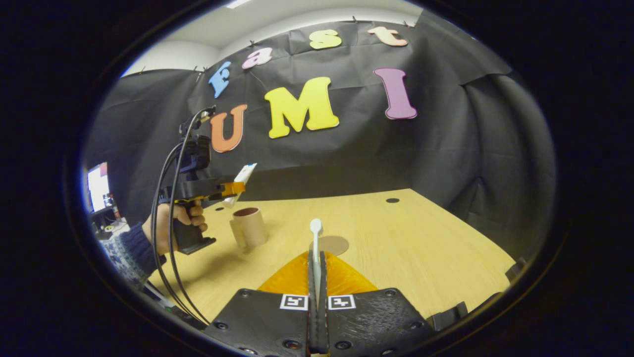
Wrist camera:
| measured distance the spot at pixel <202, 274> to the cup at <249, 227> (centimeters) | 18.1 |
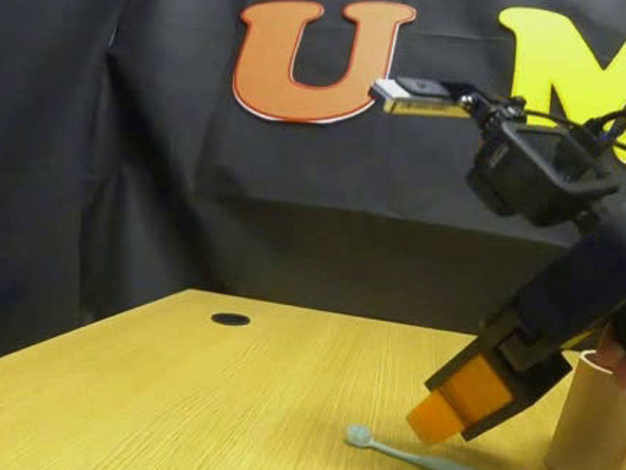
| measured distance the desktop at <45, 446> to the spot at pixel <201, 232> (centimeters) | 52.7 |
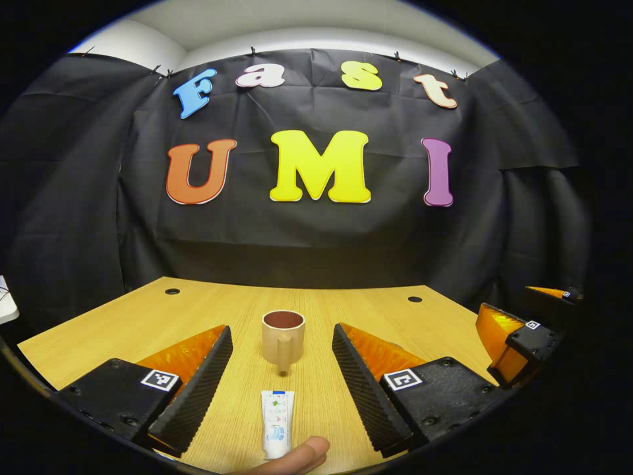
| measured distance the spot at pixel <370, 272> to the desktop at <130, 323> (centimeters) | 74.8 |
